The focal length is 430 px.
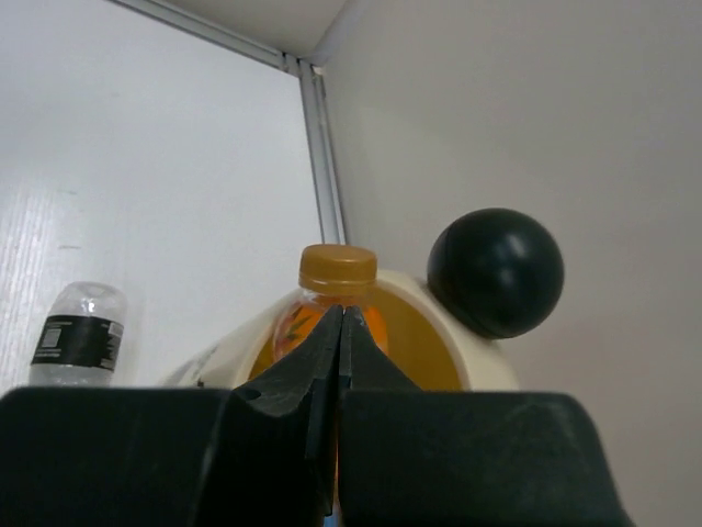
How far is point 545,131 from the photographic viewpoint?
1.412 ft

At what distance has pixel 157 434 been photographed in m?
0.031

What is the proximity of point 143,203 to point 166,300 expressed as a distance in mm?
121

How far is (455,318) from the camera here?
0.237m

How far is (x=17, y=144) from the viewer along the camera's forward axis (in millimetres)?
445

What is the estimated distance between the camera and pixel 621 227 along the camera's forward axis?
361 mm

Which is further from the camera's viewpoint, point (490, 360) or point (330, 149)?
point (330, 149)

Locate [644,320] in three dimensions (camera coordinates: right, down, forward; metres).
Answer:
(0.225, 0.047, 0.338)

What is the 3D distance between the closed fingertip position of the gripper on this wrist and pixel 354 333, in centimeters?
3.5

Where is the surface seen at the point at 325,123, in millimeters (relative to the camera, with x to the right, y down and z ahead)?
(-64, -245, 772)

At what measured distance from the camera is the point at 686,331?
12.44 inches

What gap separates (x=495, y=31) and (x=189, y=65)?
0.430 meters

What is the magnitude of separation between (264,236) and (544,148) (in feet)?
1.196

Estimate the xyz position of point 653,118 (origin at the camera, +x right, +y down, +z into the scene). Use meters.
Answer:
(0.241, -0.117, 0.350)

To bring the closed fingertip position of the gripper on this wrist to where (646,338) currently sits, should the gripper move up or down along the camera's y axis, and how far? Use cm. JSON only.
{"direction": "down", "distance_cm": 4.3}

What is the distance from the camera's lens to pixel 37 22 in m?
0.512

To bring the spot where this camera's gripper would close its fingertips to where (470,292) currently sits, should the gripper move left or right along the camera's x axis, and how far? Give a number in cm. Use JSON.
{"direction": "right", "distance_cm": 6.2}

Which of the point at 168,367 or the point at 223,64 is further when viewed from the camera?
the point at 223,64

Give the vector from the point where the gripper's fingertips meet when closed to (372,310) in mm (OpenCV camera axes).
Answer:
(12, 7, 77)

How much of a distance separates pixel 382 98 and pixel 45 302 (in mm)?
509

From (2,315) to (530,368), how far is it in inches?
19.24

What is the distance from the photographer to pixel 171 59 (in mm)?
613

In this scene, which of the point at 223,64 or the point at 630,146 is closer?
the point at 630,146

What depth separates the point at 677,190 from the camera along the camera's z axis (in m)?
0.331

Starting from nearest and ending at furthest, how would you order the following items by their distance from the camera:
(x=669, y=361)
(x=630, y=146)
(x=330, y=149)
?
(x=669, y=361)
(x=630, y=146)
(x=330, y=149)

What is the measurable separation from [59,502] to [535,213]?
449mm

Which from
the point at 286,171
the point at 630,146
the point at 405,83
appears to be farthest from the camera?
the point at 286,171
